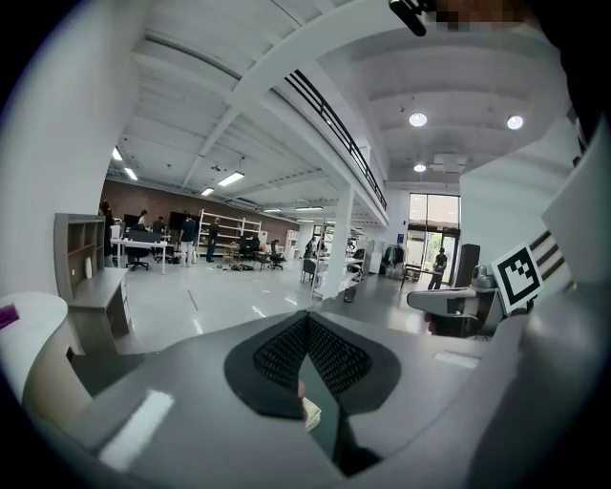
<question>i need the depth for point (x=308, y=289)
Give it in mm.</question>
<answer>It's roughly 4072mm from the lens.</answer>
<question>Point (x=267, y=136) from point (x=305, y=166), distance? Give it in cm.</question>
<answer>roughly 110.6cm</answer>
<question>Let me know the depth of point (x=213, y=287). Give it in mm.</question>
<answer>Point (x=213, y=287) sits about 2983mm away.</answer>
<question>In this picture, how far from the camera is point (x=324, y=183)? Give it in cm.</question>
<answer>It's roughly 367.2cm from the lens.</answer>
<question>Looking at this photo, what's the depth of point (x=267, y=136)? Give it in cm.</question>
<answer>About 198.0cm.</answer>
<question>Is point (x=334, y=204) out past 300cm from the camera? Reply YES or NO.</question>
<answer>YES</answer>
